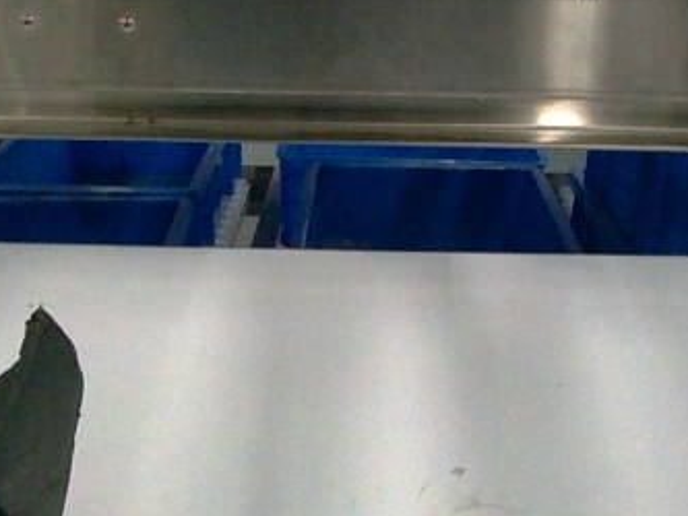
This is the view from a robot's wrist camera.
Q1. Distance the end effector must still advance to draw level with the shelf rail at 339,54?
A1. 379 mm

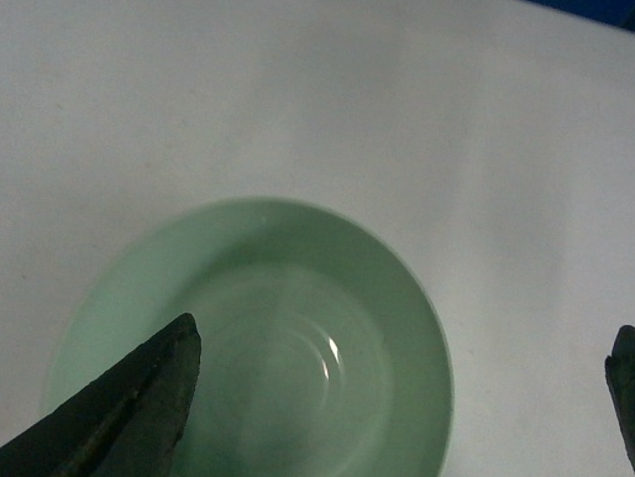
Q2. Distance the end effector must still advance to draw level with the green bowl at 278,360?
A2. 60 mm

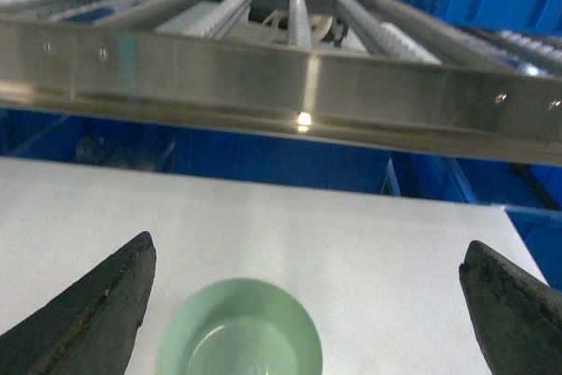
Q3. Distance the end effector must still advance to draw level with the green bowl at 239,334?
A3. 127 mm

